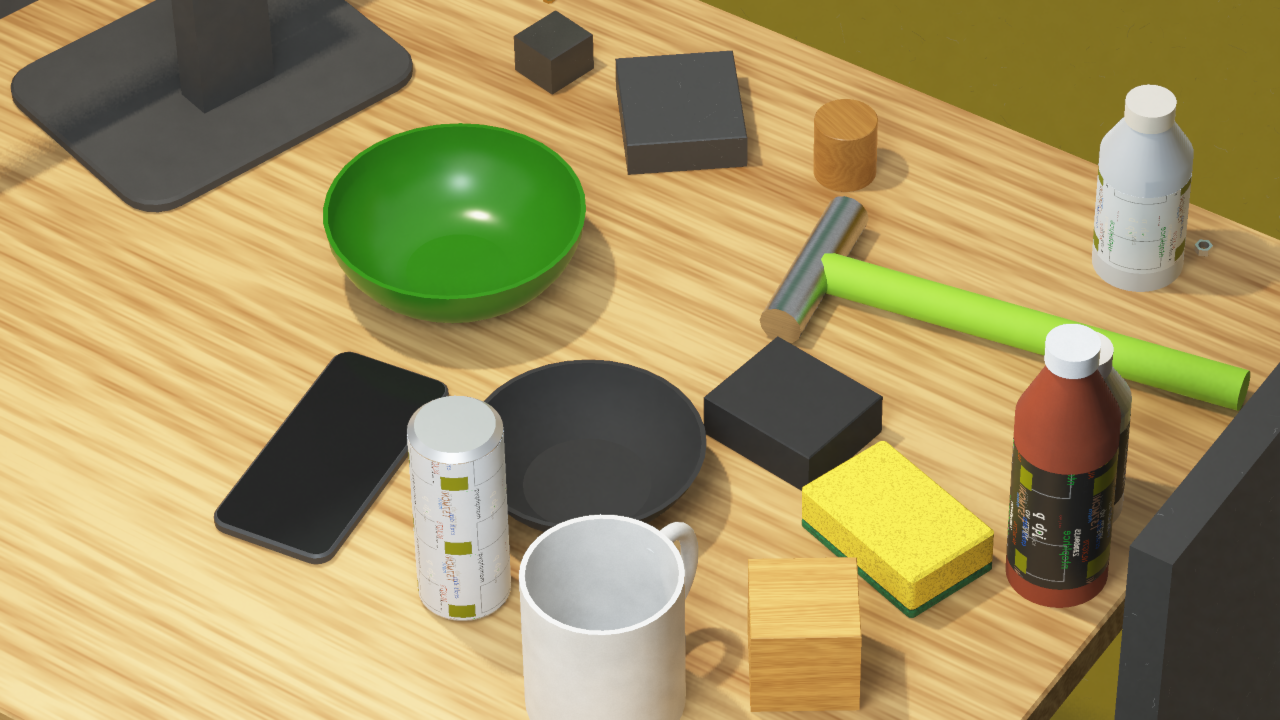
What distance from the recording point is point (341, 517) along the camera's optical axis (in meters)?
2.596

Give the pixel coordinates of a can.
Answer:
(459,507)

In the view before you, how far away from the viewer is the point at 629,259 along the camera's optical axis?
2.764 metres

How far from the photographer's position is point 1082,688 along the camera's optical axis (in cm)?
373.0

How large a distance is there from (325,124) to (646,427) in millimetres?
349

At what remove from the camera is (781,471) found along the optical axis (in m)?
2.620

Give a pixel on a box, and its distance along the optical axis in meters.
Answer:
(792, 414), 2.620 meters

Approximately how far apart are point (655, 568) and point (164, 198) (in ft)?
1.610

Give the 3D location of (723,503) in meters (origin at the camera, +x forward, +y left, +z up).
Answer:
(2.612, -0.048, -0.083)

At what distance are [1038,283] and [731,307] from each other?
0.188m

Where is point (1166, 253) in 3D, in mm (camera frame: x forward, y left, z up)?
(2720, -318, 64)

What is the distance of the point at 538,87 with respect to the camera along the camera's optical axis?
9.460 ft

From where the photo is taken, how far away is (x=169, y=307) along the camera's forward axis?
8.986 feet

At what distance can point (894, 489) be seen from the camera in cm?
257.3

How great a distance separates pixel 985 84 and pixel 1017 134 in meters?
1.453

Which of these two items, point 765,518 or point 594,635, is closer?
point 594,635

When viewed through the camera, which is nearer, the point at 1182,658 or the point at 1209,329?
the point at 1182,658

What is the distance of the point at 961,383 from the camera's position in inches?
105.56

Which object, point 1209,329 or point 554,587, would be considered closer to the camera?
point 554,587
